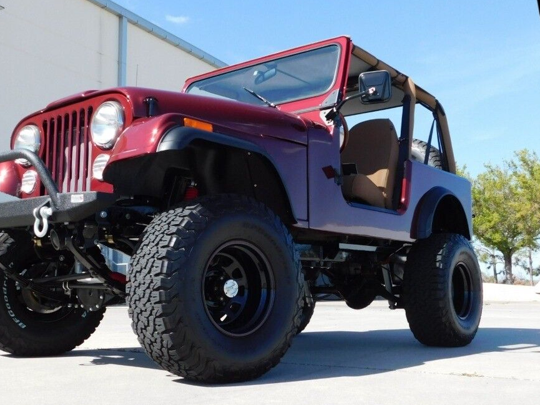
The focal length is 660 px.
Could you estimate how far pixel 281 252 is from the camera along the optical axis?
3.36 m

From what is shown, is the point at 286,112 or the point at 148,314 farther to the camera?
the point at 286,112

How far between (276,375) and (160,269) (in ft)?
3.17

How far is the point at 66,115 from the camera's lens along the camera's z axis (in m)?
3.58

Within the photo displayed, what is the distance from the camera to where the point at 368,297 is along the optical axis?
5408 mm

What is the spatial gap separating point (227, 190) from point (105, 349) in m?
1.76

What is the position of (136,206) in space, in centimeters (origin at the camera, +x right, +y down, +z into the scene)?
(-69, 2, 340)

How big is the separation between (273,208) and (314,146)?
1.59 feet

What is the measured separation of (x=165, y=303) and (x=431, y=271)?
2589 mm

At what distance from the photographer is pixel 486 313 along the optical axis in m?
11.1

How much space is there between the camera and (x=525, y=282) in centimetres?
3870

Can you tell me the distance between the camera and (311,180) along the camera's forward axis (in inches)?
155

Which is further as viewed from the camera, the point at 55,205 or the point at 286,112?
the point at 286,112

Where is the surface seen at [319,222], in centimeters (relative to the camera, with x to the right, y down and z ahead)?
(29, 12, 395)

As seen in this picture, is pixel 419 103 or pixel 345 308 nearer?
pixel 419 103

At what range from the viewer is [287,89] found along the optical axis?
4796 mm

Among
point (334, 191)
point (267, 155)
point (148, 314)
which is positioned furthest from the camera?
point (334, 191)

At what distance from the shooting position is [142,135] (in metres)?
2.97

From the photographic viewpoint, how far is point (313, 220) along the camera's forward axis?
3.90 meters

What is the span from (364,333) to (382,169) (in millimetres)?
2041

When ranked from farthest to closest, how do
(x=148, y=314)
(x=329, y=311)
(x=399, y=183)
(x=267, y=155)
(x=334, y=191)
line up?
(x=329, y=311)
(x=399, y=183)
(x=334, y=191)
(x=267, y=155)
(x=148, y=314)

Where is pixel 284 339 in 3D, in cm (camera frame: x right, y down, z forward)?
(8, 68, 328)

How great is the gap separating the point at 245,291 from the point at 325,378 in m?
0.59
